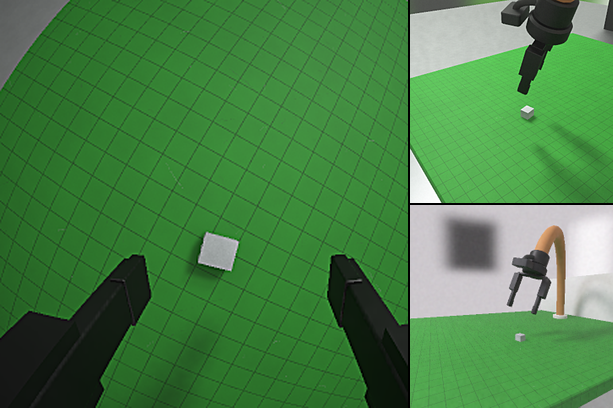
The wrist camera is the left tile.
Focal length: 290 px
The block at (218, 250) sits 9 in from the camera.
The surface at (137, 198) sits 9 in from the camera.
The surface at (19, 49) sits 35 in from the camera.
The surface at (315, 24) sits 10 in from the camera.
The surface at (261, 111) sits 10 in from the camera.
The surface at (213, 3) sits 10 in from the camera.
